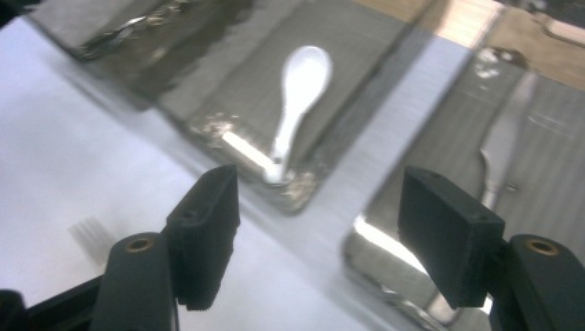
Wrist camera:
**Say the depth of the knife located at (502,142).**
About 248 mm.

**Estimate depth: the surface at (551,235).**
About 217 mm.

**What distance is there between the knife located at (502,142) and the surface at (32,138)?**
About 457 mm.

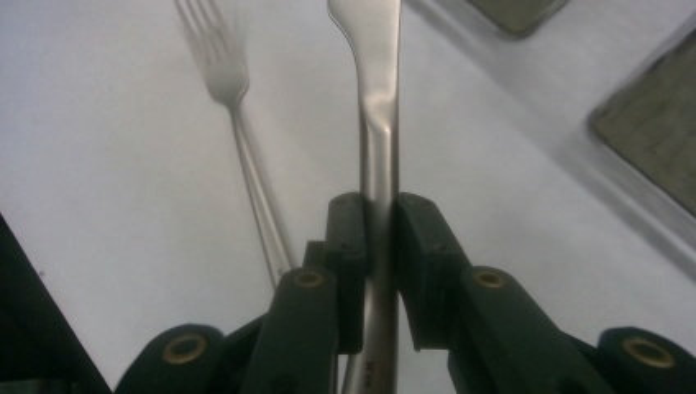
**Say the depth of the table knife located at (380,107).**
About 99 mm.

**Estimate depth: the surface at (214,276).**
About 176 mm.

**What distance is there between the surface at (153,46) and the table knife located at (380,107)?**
About 175 mm.

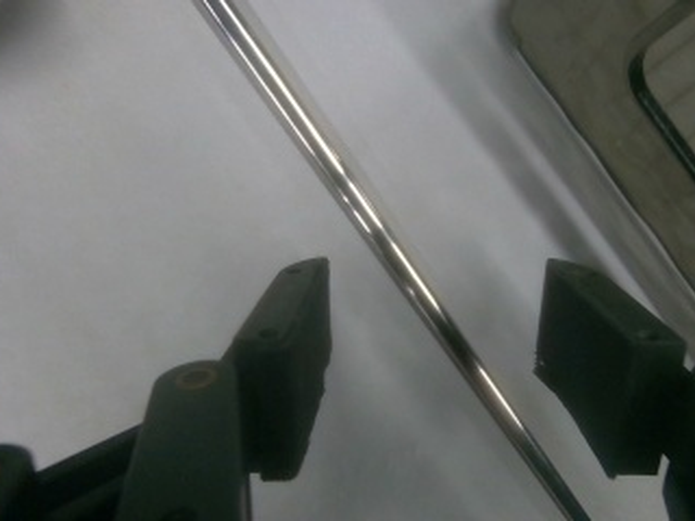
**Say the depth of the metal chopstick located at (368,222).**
About 124 mm.

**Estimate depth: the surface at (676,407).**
About 62 mm.

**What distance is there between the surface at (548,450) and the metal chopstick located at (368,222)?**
About 79 mm.

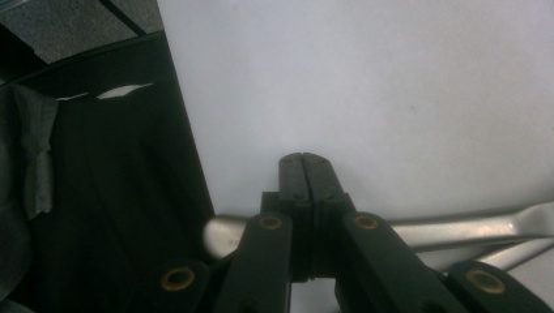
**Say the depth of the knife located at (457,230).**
About 84 mm.

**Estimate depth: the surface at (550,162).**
About 103 mm.

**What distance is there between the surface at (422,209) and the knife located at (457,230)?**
About 11 mm.

